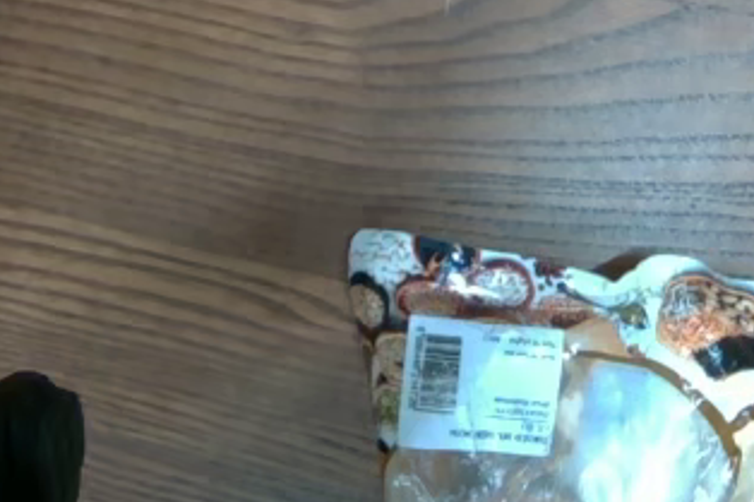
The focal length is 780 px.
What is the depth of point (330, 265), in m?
0.28
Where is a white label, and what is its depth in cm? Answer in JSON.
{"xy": [479, 368], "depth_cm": 24.0}
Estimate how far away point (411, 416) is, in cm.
23.9
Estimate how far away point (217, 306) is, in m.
0.28
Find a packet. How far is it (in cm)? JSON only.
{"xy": [579, 392], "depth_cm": 24.8}
